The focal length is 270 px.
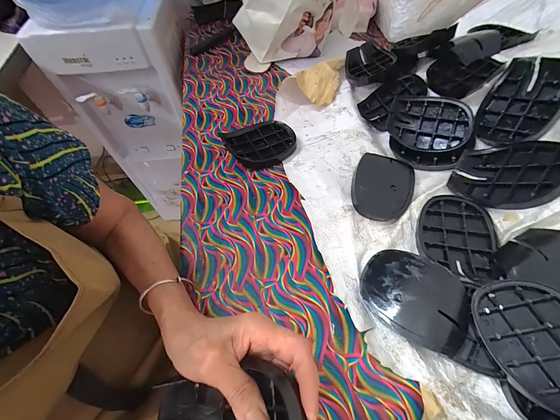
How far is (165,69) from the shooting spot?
65.8 centimetres

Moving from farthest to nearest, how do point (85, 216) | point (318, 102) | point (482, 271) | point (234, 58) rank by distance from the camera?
point (234, 58)
point (318, 102)
point (482, 271)
point (85, 216)

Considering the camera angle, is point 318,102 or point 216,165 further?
point 318,102

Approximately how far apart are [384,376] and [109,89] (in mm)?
831

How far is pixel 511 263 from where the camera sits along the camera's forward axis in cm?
30.8

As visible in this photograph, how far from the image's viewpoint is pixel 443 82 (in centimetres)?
47.4

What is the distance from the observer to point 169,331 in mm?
228

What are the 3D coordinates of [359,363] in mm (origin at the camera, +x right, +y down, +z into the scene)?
(89, 171, 295)

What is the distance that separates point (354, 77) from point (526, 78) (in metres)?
0.266

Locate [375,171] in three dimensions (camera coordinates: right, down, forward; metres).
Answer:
(0.142, -0.058, 0.394)

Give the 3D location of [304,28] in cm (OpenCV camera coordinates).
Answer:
(5.3, -39.2, 57.5)

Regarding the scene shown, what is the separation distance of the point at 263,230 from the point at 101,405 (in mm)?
279

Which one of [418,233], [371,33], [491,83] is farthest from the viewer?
[371,33]

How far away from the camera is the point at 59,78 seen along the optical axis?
0.649 meters

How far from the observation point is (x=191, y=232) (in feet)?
1.283

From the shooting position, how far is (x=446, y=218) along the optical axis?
373 mm

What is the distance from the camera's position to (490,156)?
0.373m

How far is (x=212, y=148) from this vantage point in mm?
481

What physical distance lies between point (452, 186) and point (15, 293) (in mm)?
506

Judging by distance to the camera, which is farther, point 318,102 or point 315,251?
point 318,102

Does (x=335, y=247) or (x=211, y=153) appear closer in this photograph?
(x=335, y=247)

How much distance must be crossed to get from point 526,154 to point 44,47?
2.945 ft

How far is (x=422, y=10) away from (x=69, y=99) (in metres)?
0.891
